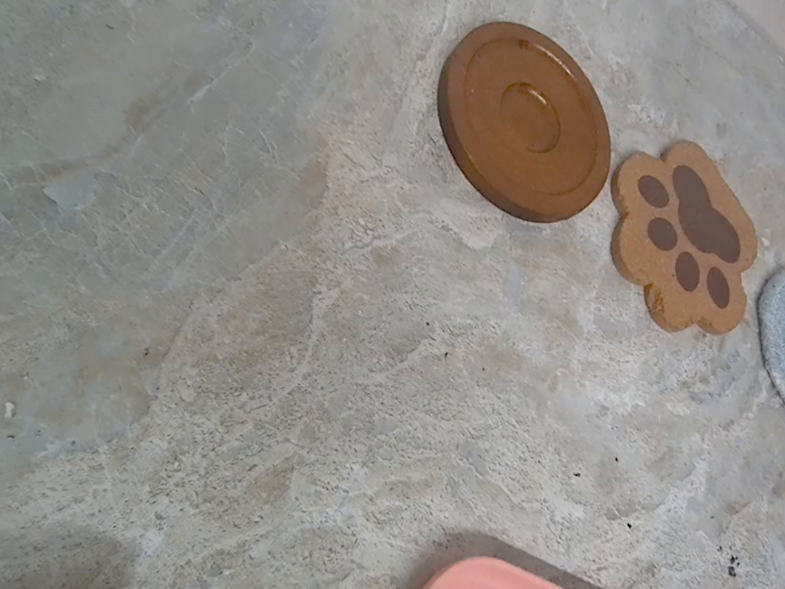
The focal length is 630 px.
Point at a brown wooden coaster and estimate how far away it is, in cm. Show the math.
Pixel: (524, 122)
Edge pixels: (465, 36), (581, 210)
Apparent size = sqrt((581 - 465)^2 + (210 - 36)^2) = 209 px
Real size ≈ 10.9 cm
Depth = focal length * real size / apparent size = 630 * 10.9 / 209 = 32.9 cm
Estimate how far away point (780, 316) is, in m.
0.417
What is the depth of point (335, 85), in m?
0.307
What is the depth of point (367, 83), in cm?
31.6
